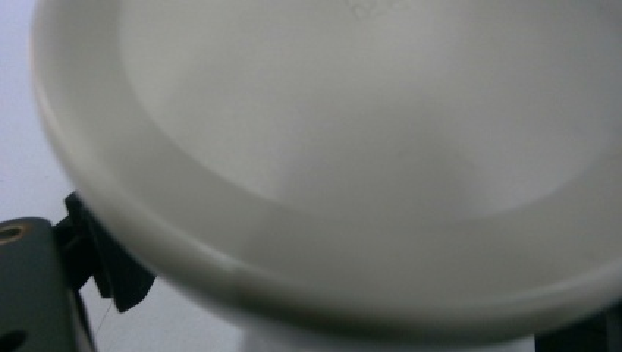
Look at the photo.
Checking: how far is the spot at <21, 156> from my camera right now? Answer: 0.191 m.
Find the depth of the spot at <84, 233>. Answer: 0.071 m.
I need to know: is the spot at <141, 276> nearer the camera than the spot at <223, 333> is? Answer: Yes.
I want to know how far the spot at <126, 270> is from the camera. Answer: 0.073 m.
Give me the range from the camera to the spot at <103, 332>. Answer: 0.147 m.
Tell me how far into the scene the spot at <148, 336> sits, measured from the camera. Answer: 0.147 m.
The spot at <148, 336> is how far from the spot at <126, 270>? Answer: 0.096 m.
